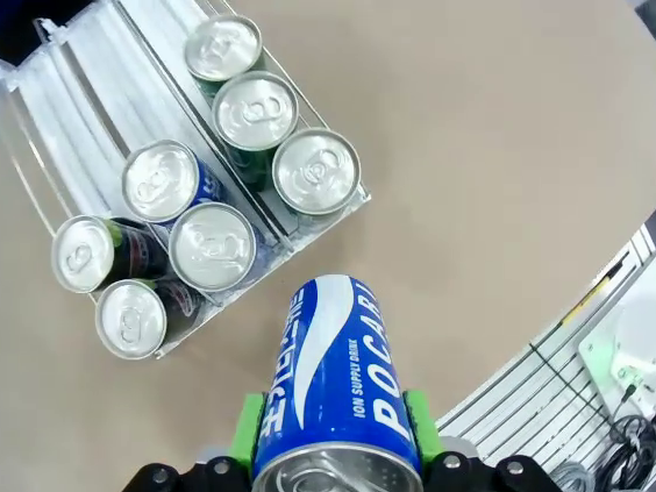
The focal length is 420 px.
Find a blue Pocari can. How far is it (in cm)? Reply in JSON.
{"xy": [337, 482], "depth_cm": 10.2}
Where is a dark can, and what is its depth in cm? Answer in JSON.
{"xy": [97, 250], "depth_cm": 24.3}
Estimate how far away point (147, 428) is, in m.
0.375
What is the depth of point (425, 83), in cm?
38.4
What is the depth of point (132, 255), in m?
0.271
